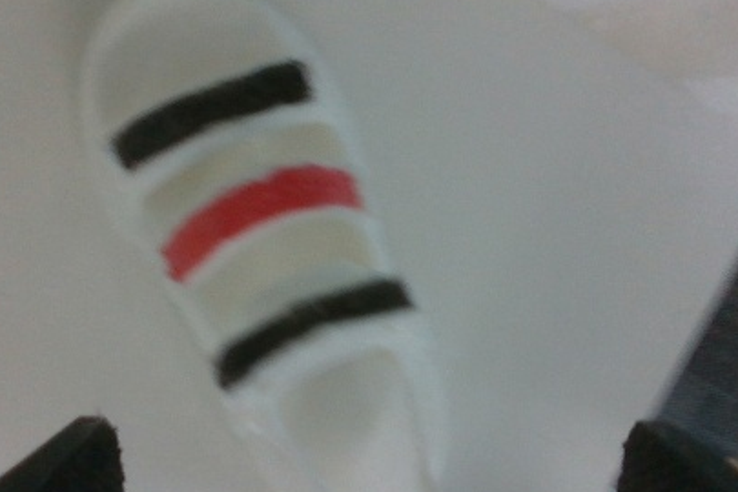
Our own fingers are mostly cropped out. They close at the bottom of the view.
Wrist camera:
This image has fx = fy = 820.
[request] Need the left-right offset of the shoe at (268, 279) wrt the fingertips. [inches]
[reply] left 0.7 in
